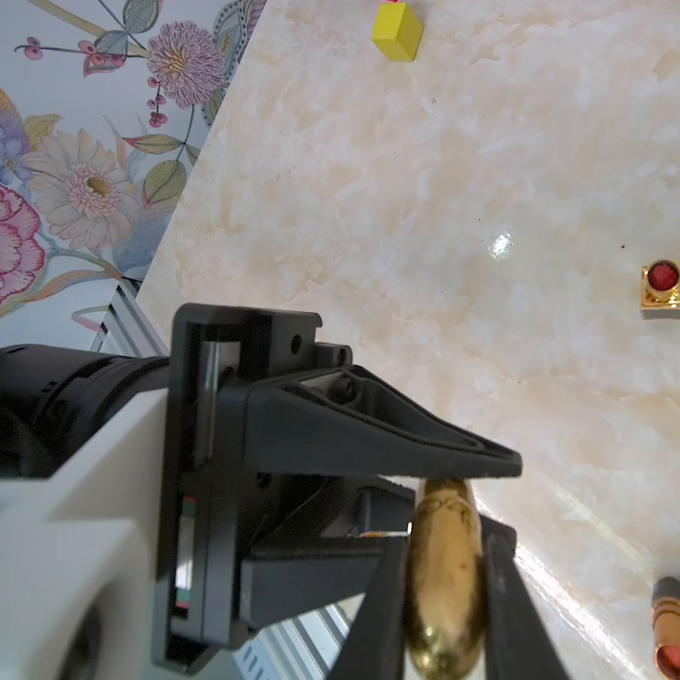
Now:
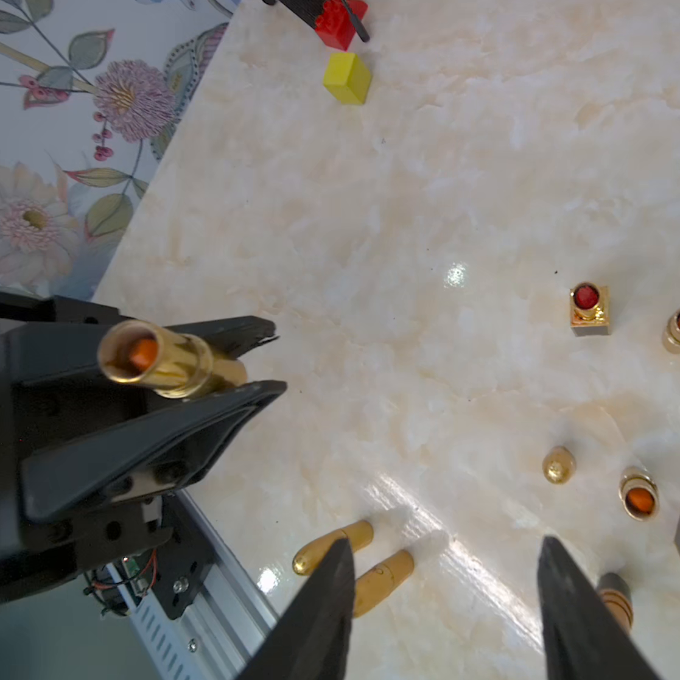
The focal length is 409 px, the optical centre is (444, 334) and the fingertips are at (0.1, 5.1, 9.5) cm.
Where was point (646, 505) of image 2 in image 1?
out of view
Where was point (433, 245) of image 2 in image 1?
[485, 214]
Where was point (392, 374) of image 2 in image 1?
[438, 351]
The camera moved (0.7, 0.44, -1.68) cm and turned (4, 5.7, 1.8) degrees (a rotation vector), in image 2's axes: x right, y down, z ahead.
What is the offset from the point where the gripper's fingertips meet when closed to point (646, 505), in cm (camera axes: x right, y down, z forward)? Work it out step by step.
Match in image 1: out of view, so can't triangulate
Estimated depth ≈ 20.3 cm
Right of the camera ≈ 10.1 cm
Down from the camera ≈ 8.0 cm
From the fingertips = (right, down, depth) - fingertips = (10.1, 8.0, 20.3) - (0.1, 5.1, 9.5) = (10.0, 2.9, 10.8) cm
If I closed now, would that point be between the fingertips? no
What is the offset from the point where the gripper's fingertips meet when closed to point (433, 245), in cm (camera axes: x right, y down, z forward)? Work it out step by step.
Match in image 1: (485, 214)
Lens distortion: small
Corrected for the turn = (485, 214) rotated by (-4, -5.7, -1.8) degrees = (441, 244)
Shift in x = 441 - 433 = 8 px, too small to triangulate
Estimated depth ≈ 33.7 cm
Right of the camera ≈ -0.9 cm
Down from the camera ≈ -6.8 cm
From the fingertips = (right, down, depth) - fingertips = (-0.9, -6.8, 33.7) - (0.1, 5.1, 9.5) = (-1.0, -11.9, 24.2) cm
If I closed now, would that point be between the fingertips? no
